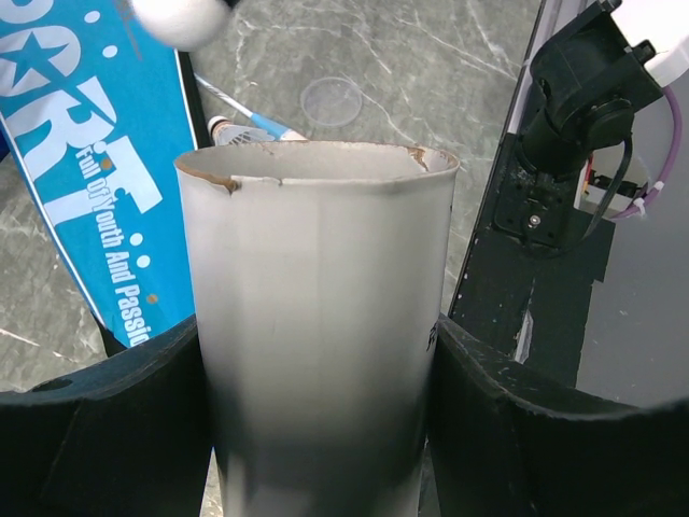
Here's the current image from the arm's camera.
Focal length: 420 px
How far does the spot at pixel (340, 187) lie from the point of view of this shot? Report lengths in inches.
2.8in.
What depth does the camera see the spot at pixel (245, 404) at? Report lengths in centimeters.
I'd say 9.1cm.
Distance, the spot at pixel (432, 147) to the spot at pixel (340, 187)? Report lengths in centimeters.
About 40.0cm apart.
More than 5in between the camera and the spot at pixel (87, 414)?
no
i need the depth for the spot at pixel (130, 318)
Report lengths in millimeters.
353mm, roughly.
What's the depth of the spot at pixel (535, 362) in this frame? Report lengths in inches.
Close to 14.2in.
